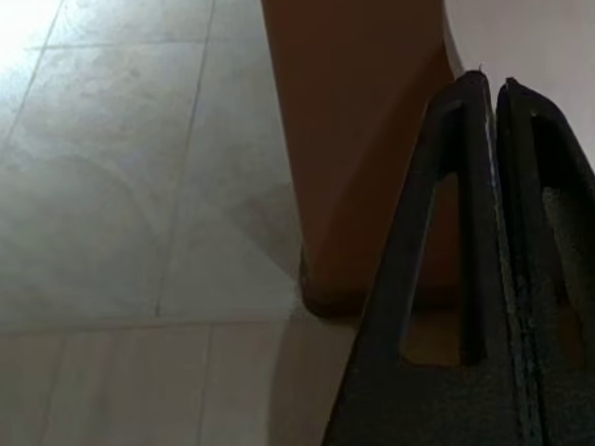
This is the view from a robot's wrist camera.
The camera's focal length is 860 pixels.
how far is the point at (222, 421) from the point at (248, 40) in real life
75 centimetres

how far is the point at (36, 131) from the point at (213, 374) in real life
57 centimetres

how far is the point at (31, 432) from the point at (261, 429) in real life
30 centimetres

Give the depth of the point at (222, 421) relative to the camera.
115 centimetres

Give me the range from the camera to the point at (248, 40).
161 centimetres

